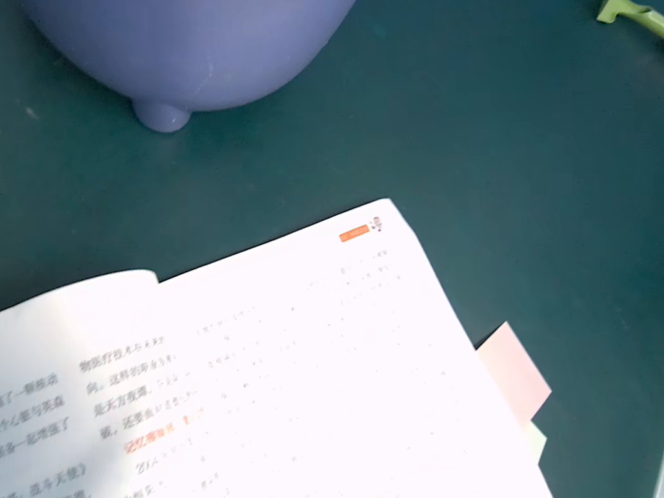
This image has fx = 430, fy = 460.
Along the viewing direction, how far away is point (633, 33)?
Approximately 48.7 cm.
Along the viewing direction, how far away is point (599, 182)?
Approximately 39.7 cm.
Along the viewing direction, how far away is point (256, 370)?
Approximately 21.7 cm.
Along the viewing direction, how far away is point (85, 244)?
Approximately 19.8 cm.
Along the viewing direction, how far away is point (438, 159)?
Approximately 32.5 cm.
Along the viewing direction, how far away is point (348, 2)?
Approximately 20.2 cm.
